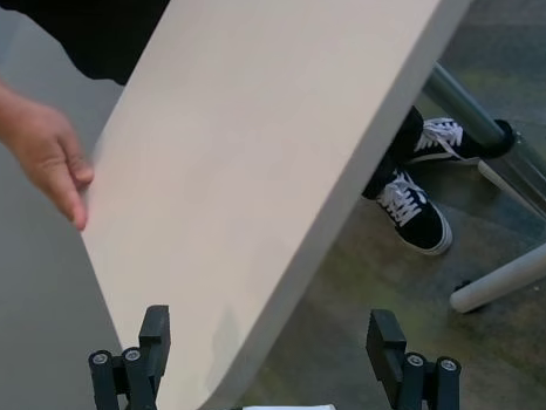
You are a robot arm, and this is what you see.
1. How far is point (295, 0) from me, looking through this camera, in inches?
About 10.9 in
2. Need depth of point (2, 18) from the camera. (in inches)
About 42.7 in
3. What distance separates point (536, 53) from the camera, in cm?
About 104.2 cm
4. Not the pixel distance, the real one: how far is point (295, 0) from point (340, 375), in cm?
About 97.5 cm
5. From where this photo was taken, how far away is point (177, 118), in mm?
About 348 mm
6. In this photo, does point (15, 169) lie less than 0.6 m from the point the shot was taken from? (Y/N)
N
